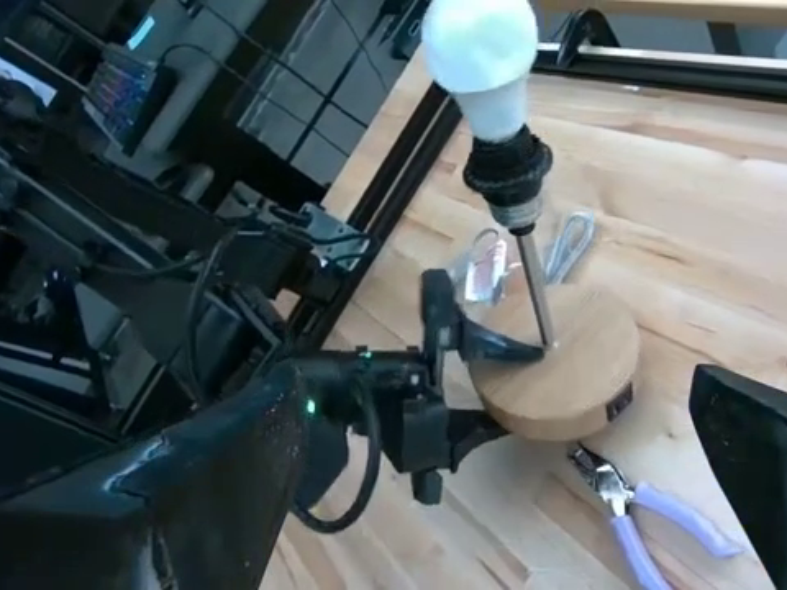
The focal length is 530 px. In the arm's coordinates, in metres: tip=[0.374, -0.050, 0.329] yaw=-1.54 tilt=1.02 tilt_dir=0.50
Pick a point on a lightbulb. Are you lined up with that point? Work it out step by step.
Lightbulb: pixel (481, 48)
Spot straight below the gripper: (775, 524)
Gap right in the picture: about -0.034 m
Gap up in the picture: about 0.191 m
Picture right, in the arm's axes = (cos(yaw), sin(yaw)) = (cos(-1.54), sin(-1.54)) = (0.031, -1.000)
Picture up, in the arm's axes = (-sin(yaw), cos(yaw)) = (1.000, 0.031)
Move = gap right * picture right + gap up * picture up = -0.034 * (0.031, -1.000) + 0.191 * (1.000, 0.031) = (0.190, 0.040) m
New position = tip + move = (0.374, -0.050) + (0.190, 0.040) = (0.564, -0.010) m
Length of the move = sqrt(0.190^2 + 0.040^2) = 0.194 m
Lined up (within 0.02 m)? 0.194 >= 0.02, so no
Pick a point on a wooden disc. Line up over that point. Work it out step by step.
Wooden disc: pixel (559, 369)
Spot straight below the gripper: (775, 524)
Gap right in the picture: about -0.115 m
Gap up in the picture: about 0.117 m
Picture right, in the arm's axes = (cos(yaw), sin(yaw)) = (cos(-1.54), sin(-1.54)) = (0.031, -1.000)
Picture up, in the arm's axes = (-sin(yaw), cos(yaw)) = (1.000, 0.031)
Move = gap right * picture right + gap up * picture up = -0.115 * (0.031, -1.000) + 0.117 * (1.000, 0.031) = (0.113, 0.119) m
New position = tip + move = (0.374, -0.050) + (0.113, 0.119) = (0.487, 0.069) m
Length of the move = sqrt(0.113^2 + 0.119^2) = 0.164 m
Already lined up (within 0.02 m)? 0.164 >= 0.02, so no
